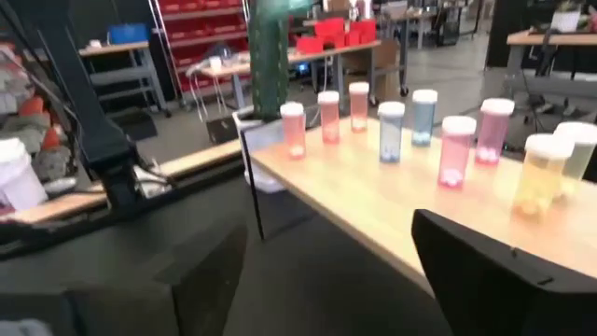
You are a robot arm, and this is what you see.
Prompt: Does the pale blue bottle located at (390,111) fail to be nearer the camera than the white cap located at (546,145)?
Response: yes

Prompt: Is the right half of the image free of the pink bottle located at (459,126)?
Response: no

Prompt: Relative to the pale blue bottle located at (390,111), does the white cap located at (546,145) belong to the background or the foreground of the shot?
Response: the foreground

